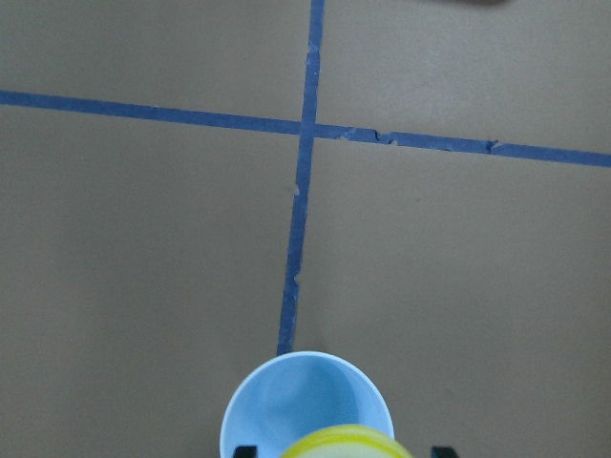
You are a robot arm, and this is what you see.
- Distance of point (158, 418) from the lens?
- 0.272 m
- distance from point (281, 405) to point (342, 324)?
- 0.062 m
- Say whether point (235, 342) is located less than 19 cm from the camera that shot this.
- no
